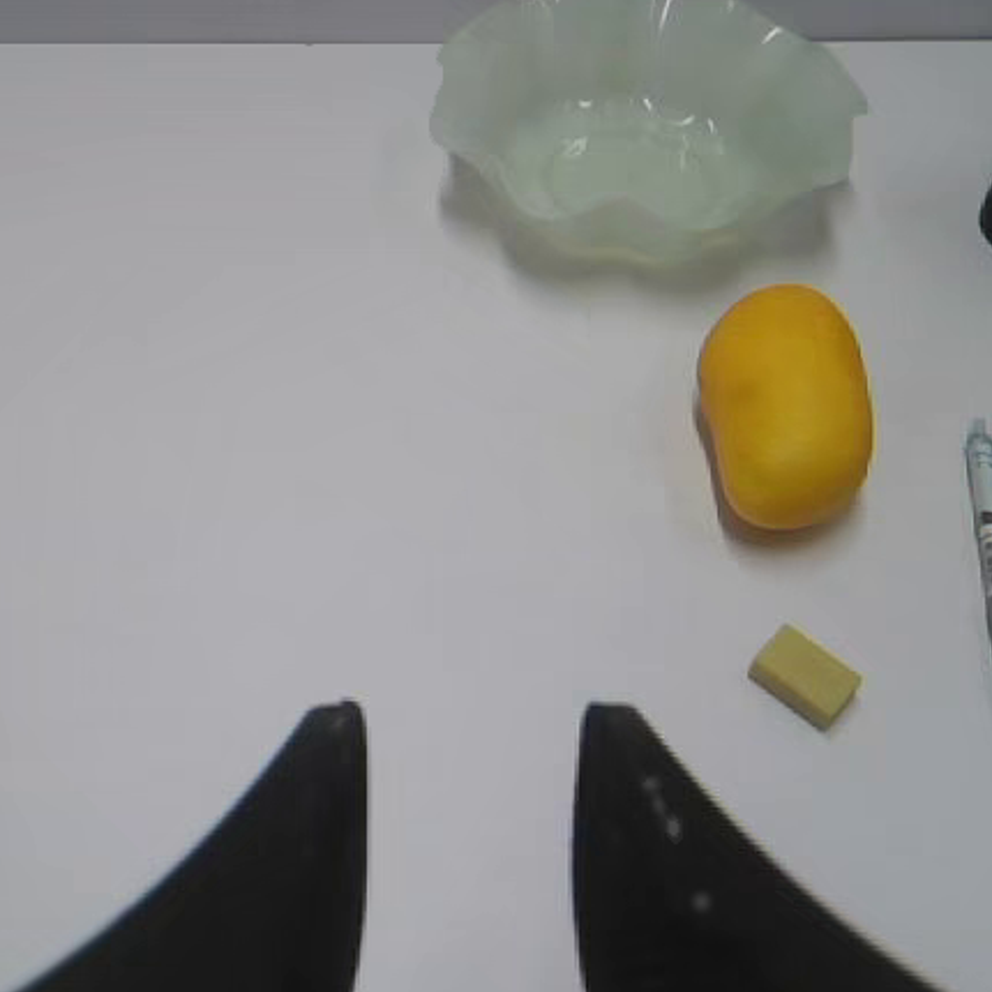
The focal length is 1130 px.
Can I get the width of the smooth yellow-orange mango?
about 0.059 m
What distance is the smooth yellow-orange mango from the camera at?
about 0.429 m
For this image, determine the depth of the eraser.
about 0.394 m
